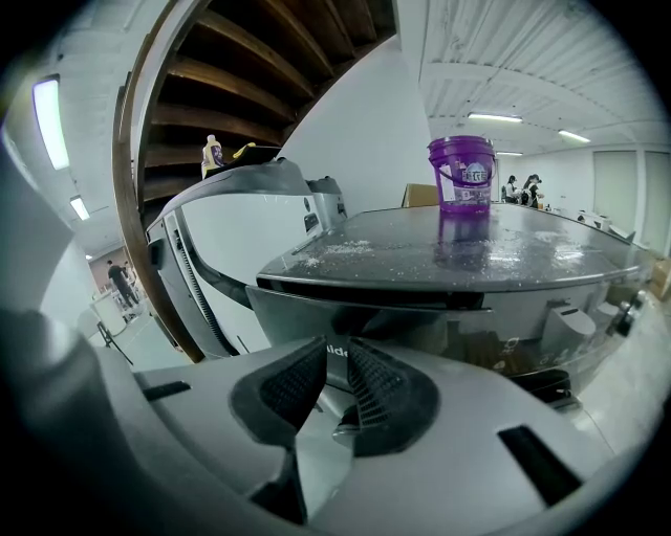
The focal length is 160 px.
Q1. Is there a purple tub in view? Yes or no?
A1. Yes.

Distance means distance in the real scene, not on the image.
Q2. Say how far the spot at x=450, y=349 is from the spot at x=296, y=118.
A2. Around 78.8 in.

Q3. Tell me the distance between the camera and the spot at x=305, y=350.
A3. Around 3.4 in.

